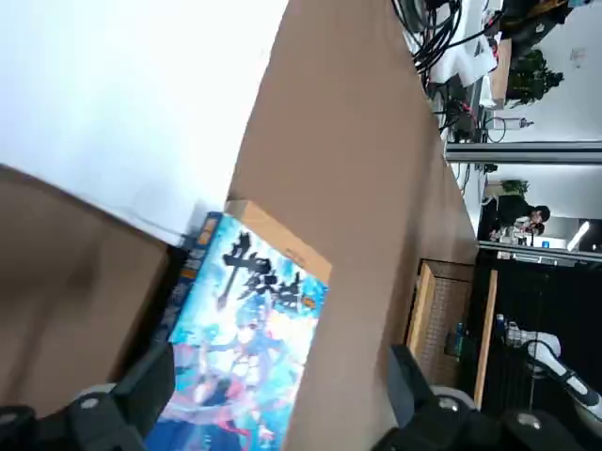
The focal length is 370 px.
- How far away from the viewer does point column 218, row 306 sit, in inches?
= 9.1
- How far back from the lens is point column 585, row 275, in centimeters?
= 168.0
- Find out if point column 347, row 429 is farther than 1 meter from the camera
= No.
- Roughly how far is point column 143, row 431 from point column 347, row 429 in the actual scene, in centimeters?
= 51.4
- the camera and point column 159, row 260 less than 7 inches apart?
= No.
